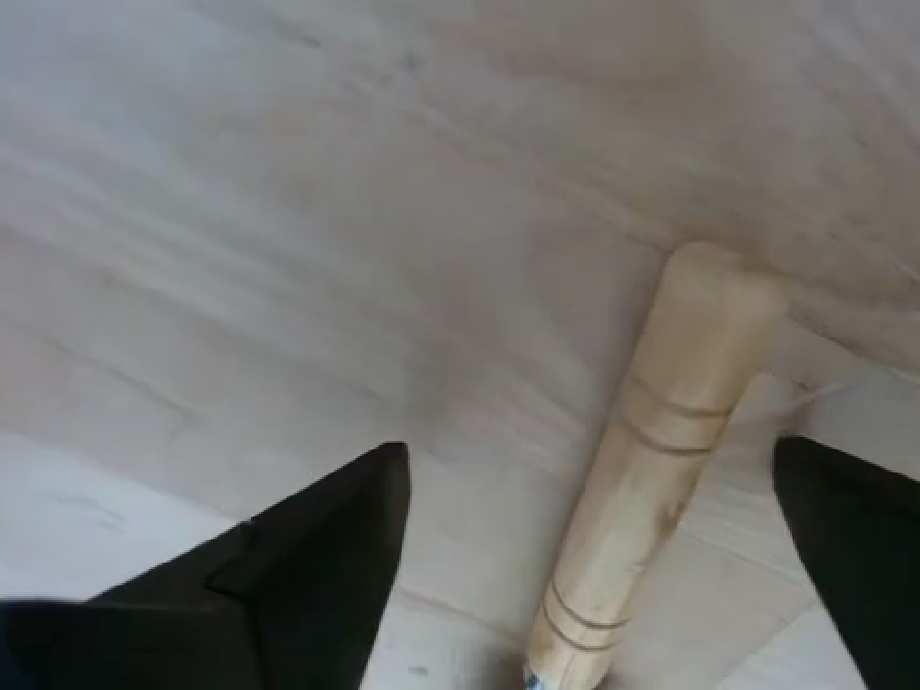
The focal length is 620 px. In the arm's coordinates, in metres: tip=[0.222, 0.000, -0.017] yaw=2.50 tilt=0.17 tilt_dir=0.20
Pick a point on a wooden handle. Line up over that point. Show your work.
Wooden handle: pixel (721, 303)
Going straight down, the gripper lands at: (589, 459)
Gap right in the picture ≈ 0.017 m
Gap up in the picture ≈ 0.035 m
Picture right, in the arm's axes = (cos(yaw), sin(yaw)) = (cos(2.50), sin(2.50)) = (-0.801, 0.598)
Picture up, in the arm's axes = (-sin(yaw), cos(yaw)) = (-0.598, -0.801)
Move = gap right * picture right + gap up * picture up = 0.017 * (-0.801, 0.598) + 0.035 * (-0.598, -0.801) = (-0.035, -0.018) m
New position = tip + move = (0.222, 0.000) + (-0.035, -0.018) = (0.187, -0.018) m
Length of the move = sqrt((-0.035)^2 + (-0.018)^2) = 0.039 m
Lined up before moving (within 0.02 m)? 0.039 >= 0.02, so no
